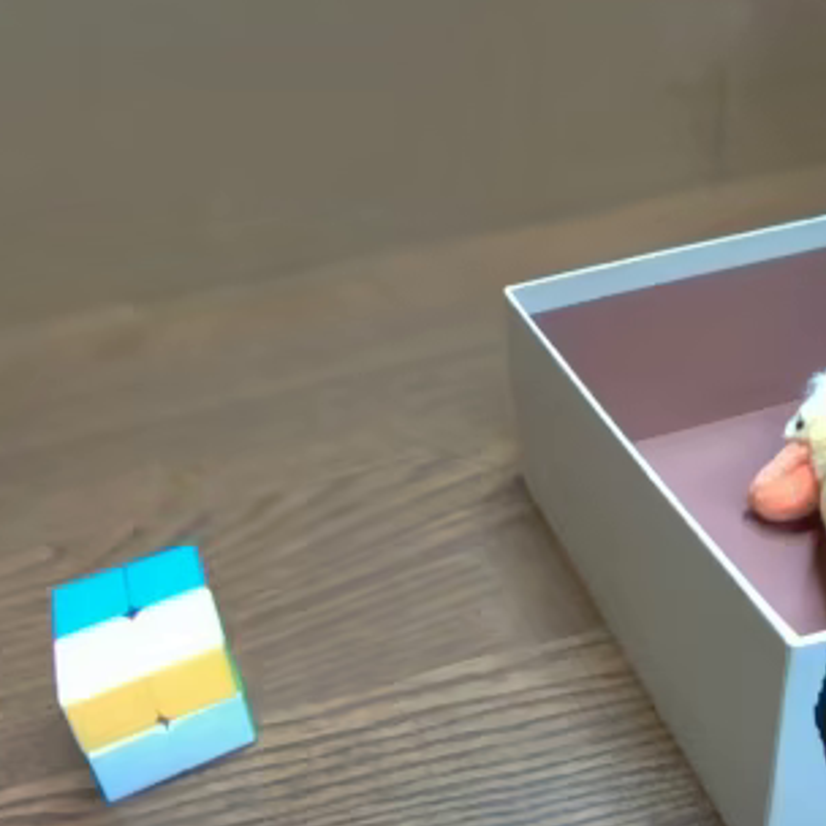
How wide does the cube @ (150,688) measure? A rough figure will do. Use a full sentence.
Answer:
For the cube @ (150,688), the width is 2 inches.
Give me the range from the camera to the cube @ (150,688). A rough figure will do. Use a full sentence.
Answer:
Relative to the camera, the cube @ (150,688) sits at a depth of 10 inches.
